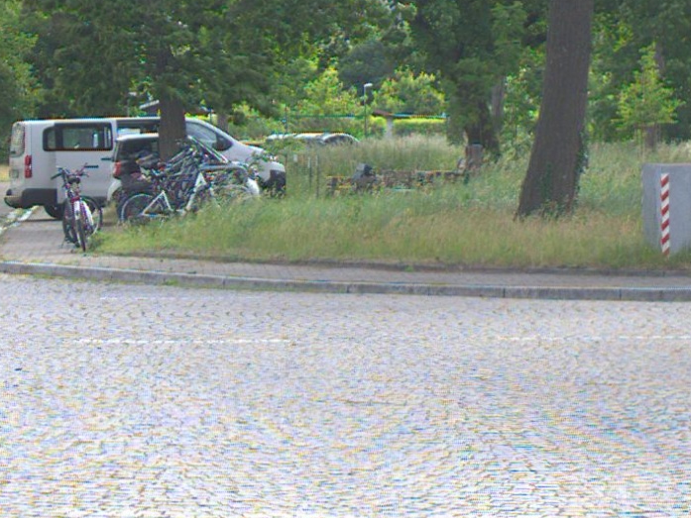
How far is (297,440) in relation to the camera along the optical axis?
1660cm

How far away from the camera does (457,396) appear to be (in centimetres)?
1963

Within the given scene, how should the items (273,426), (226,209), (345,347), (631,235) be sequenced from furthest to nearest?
(226,209) → (631,235) → (345,347) → (273,426)

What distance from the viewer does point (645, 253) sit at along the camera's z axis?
112 feet

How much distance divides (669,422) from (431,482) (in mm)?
3432

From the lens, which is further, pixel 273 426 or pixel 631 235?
pixel 631 235

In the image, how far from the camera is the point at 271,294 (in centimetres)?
3091

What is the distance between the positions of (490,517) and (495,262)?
2149 cm

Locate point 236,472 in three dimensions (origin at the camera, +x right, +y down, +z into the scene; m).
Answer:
(-0.48, 0.94, 14.99)

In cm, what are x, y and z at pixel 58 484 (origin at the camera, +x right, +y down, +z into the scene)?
(-122, 96, 1443)

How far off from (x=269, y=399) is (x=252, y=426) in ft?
5.69

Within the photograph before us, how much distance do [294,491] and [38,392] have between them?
5.39 meters

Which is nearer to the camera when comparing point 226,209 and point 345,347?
point 345,347

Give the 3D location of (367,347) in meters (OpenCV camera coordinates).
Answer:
(0.15, 0.61, 23.73)

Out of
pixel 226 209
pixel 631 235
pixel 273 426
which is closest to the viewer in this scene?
pixel 273 426

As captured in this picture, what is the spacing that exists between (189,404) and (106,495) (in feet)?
15.9

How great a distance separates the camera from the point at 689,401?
19.4 metres

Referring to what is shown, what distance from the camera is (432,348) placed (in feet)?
77.8

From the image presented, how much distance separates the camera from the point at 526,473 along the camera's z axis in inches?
598

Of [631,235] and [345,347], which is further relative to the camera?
[631,235]

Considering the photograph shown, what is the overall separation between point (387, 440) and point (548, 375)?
14.4ft

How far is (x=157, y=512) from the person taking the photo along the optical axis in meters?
13.7

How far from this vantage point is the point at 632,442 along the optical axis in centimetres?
1671
